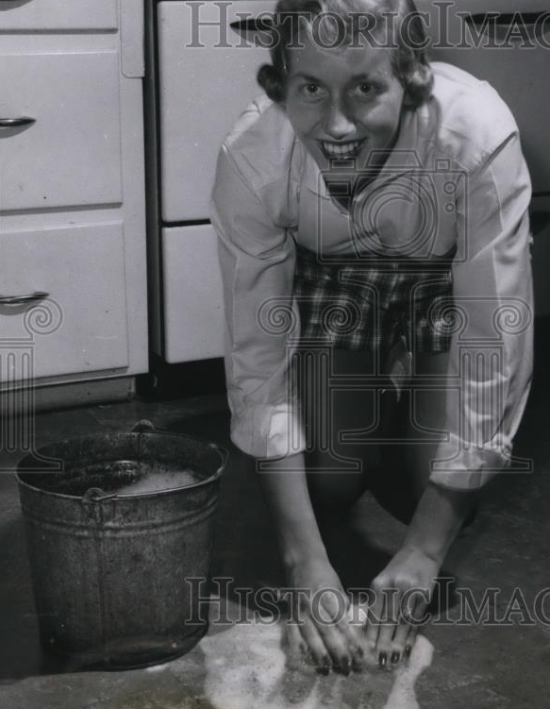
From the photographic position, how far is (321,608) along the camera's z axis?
126 centimetres

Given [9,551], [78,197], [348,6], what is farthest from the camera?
[78,197]

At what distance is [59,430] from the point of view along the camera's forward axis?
134 centimetres

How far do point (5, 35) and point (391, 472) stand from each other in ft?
2.48

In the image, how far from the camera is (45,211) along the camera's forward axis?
1.62m

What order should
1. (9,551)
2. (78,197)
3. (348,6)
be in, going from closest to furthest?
(348,6), (9,551), (78,197)

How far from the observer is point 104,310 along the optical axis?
163cm

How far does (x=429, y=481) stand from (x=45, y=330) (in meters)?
0.55

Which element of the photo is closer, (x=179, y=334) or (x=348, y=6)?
(x=348, y=6)

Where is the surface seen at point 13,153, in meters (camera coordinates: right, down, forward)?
(-0.34, -0.26, 1.51)

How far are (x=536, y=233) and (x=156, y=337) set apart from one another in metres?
0.61

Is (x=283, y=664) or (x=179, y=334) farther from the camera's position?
(x=179, y=334)

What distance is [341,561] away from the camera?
4.26ft

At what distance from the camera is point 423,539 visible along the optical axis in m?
1.32

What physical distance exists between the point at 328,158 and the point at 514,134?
0.66 feet

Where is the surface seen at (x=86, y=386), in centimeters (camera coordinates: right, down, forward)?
(-23, 4, 144)

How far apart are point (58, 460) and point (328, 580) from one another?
0.33 m

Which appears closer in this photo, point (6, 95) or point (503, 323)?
point (503, 323)

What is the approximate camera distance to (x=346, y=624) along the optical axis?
125cm

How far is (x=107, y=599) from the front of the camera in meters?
1.24

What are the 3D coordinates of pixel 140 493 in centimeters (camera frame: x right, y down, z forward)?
(-15, 15, 126)

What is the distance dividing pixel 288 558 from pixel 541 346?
14.5 inches

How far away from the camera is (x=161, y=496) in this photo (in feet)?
3.99
